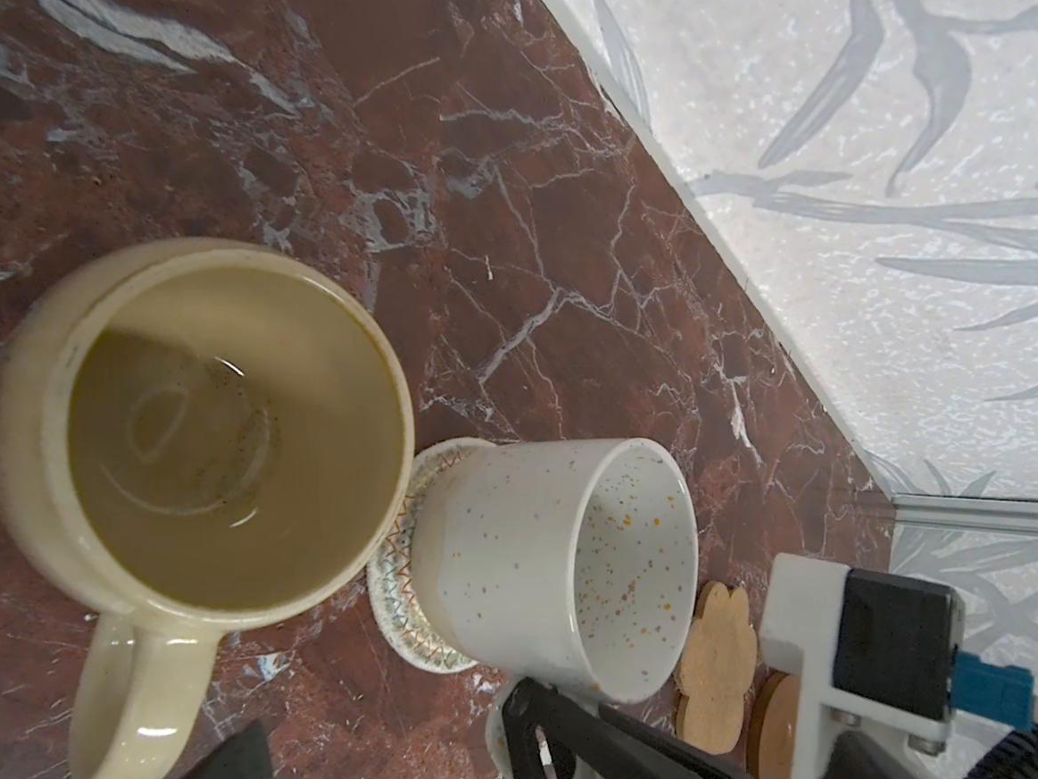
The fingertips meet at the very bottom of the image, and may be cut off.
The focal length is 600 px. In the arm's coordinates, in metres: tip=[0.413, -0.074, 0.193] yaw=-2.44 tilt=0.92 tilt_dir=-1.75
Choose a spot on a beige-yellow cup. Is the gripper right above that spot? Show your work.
Beige-yellow cup: at (201, 405)
Spot straight below the gripper: (186, 596)
Offset right in the image: about -0.001 m
Offset up in the image: about 0.065 m
Image right, in the arm's axes = (cos(yaw), sin(yaw)) = (cos(-2.44), sin(-2.44)) = (-0.764, -0.645)
Image up, in the arm's axes = (-sin(yaw), cos(yaw)) = (0.645, -0.764)
Move = offset right * image right + offset up * image up = -0.001 * (-0.764, -0.645) + 0.065 * (0.645, -0.764) = (0.043, -0.049) m
New position = tip + move = (0.413, -0.074) + (0.043, -0.049) = (0.456, -0.123) m
Distance to move = sqrt(0.043^2 + (-0.049)^2) = 0.065 m
Lined up (within 0.02 m)? 0.065 >= 0.02, so no
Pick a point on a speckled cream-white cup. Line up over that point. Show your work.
Speckled cream-white cup: at (558, 531)
Spot straight below the gripper: (186, 596)
Offset right in the image: about 0.077 m
Offset up in the image: about 0.025 m
Image right, in the arm's axes = (cos(yaw), sin(yaw)) = (cos(-2.44), sin(-2.44)) = (-0.764, -0.645)
Image up, in the arm's axes = (-sin(yaw), cos(yaw)) = (0.645, -0.764)
Move = offset right * image right + offset up * image up = 0.077 * (-0.764, -0.645) + 0.025 * (0.645, -0.764) = (-0.043, -0.069) m
New position = tip + move = (0.413, -0.074) + (-0.043, -0.069) = (0.370, -0.143) m
Distance to move = sqrt((-0.043)^2 + (-0.069)^2) = 0.081 m
Lined up already (within 0.02 m)? 0.081 >= 0.02, so no
